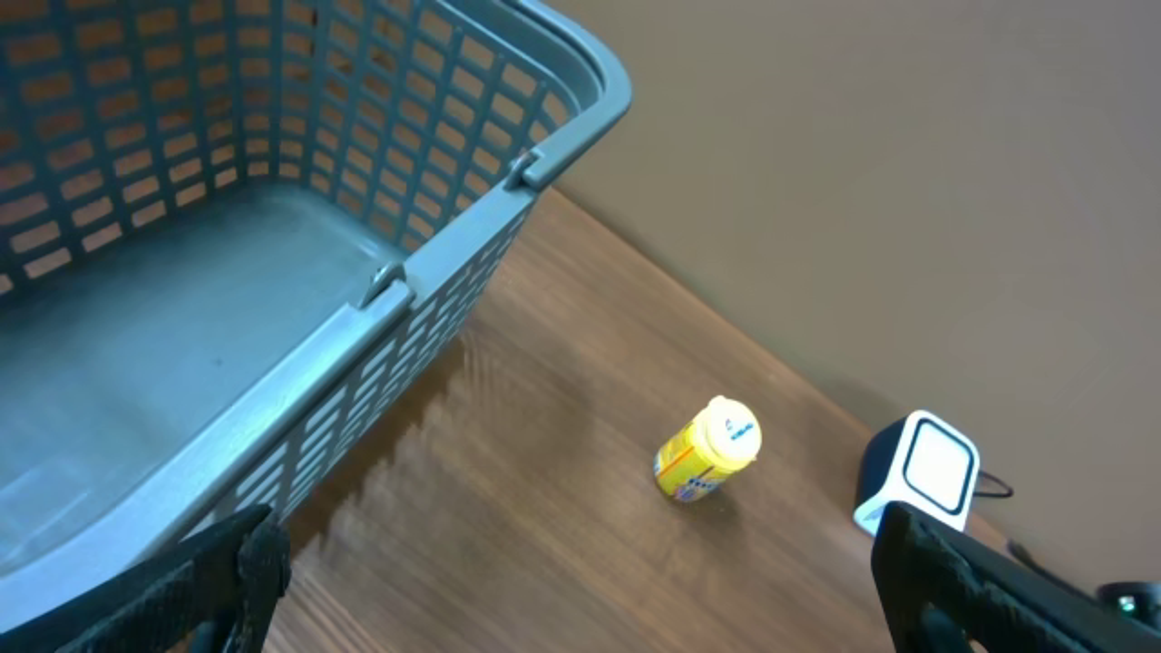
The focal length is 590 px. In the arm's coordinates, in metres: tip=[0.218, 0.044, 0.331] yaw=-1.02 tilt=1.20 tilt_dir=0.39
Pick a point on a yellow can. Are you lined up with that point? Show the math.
Yellow can: at (715, 445)
Where the gripper would land if it went straight down: below the picture
Offset right in the picture: about 0.223 m
Offset up in the picture: about 0.200 m
Picture right, in the arm's axes = (cos(yaw), sin(yaw)) = (cos(-1.02), sin(-1.02)) = (0.523, -0.852)
Picture up, in the arm's axes = (-sin(yaw), cos(yaw)) = (0.852, 0.523)
Move = offset right * picture right + offset up * picture up = 0.223 * (0.523, -0.852) + 0.200 * (0.852, 0.523) = (0.287, -0.085) m
New position = tip + move = (0.218, 0.044) + (0.287, -0.085) = (0.505, -0.041) m
Distance to move = sqrt(0.287^2 + (-0.085)^2) = 0.299 m
Lined up (within 0.02 m)? 0.299 >= 0.02, so no
